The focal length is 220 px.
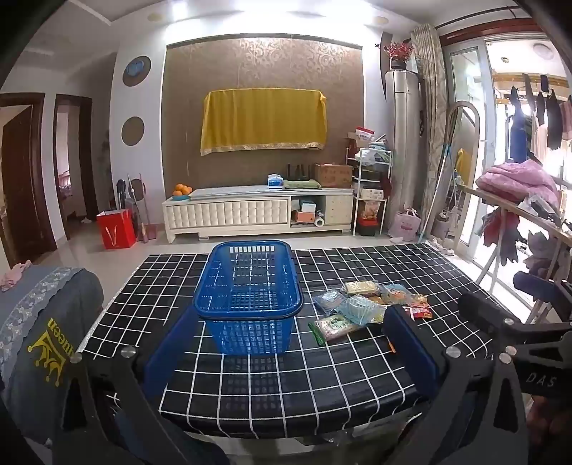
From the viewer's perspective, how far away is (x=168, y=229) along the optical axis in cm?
178.5

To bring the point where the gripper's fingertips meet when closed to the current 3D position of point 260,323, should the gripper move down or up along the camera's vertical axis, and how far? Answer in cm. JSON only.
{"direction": "down", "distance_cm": 9.3}

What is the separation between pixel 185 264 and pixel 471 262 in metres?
2.199

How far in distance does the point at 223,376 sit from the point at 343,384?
0.678 ft

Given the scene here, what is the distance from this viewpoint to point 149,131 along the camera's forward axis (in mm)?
1677

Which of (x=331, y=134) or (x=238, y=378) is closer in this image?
(x=238, y=378)

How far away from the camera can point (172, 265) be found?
66.2cm

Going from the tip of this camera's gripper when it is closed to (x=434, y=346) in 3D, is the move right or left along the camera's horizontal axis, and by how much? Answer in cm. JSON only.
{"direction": "right", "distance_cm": 6.2}

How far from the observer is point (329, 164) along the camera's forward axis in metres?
2.082

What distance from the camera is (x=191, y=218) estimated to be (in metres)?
1.777

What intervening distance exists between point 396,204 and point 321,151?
2.946ft

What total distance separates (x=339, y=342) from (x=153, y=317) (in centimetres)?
43.0

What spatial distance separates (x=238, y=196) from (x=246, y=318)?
159.2cm

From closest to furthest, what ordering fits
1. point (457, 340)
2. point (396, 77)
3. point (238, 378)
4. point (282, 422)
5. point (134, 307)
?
point (282, 422), point (238, 378), point (457, 340), point (134, 307), point (396, 77)

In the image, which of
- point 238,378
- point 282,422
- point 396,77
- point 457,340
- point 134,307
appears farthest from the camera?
point 396,77

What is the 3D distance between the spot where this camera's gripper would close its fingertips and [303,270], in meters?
0.535

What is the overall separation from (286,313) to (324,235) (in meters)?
1.730

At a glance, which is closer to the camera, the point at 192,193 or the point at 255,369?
the point at 255,369

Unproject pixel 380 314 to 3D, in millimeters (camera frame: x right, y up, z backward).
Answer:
(202, -166, -440)

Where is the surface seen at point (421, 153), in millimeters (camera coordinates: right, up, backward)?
(1324, 861, -1792)

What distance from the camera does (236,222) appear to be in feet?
6.101

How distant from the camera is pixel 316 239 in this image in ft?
6.307

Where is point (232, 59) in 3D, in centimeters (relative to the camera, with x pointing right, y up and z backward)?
(-55.3, 174.5, -153.9)

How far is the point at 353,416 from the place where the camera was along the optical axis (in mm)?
252

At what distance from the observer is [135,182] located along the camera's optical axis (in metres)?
1.808

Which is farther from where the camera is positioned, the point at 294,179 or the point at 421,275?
the point at 294,179

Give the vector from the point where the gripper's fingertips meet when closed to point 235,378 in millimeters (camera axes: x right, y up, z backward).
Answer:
(-93, -204, -187)
